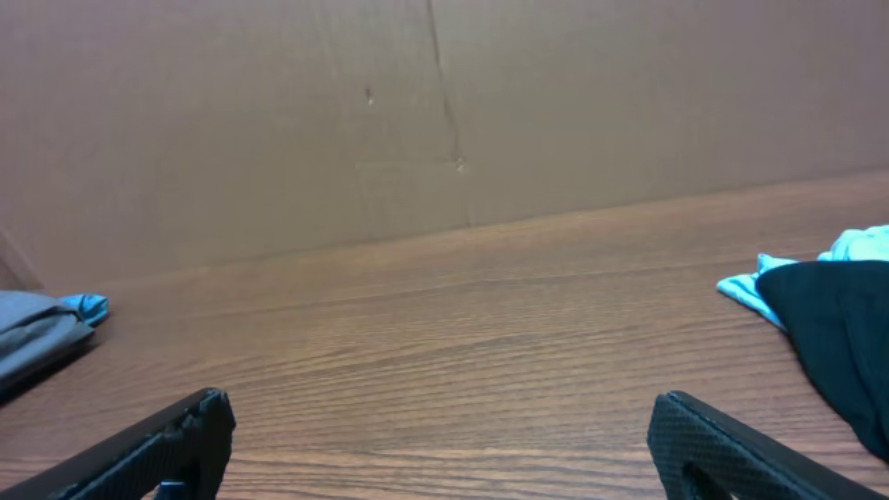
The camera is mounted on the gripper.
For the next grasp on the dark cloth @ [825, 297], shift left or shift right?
Right, I think.
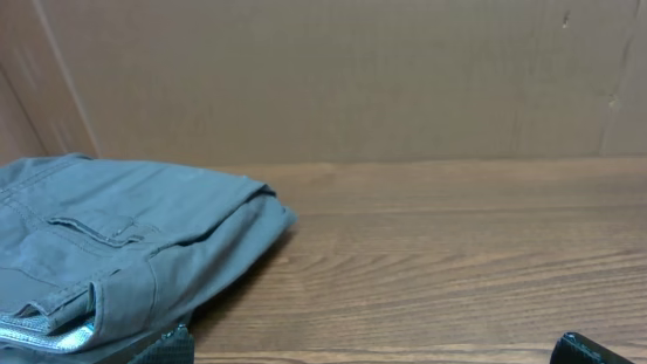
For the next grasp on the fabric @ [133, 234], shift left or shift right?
Left, I think.
